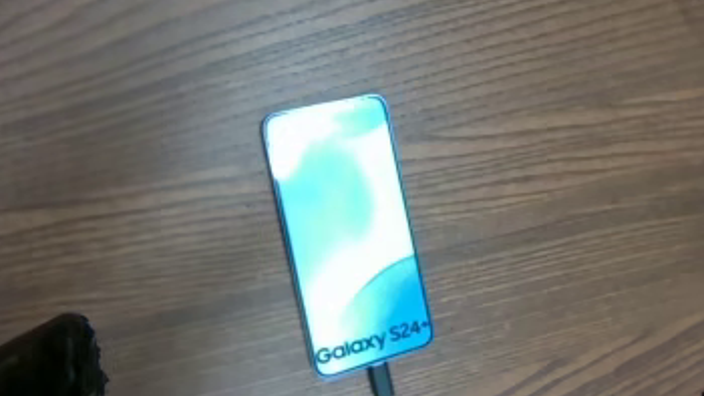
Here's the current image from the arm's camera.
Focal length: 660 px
Q1. Say whether the arm needs to shift left or right to align with the phone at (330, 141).
A1. Left.

Q2. Tell me how far into the scene the phone sits, measured from the camera. (in millimetres) Roughly is fine.
A2. About 389 mm.

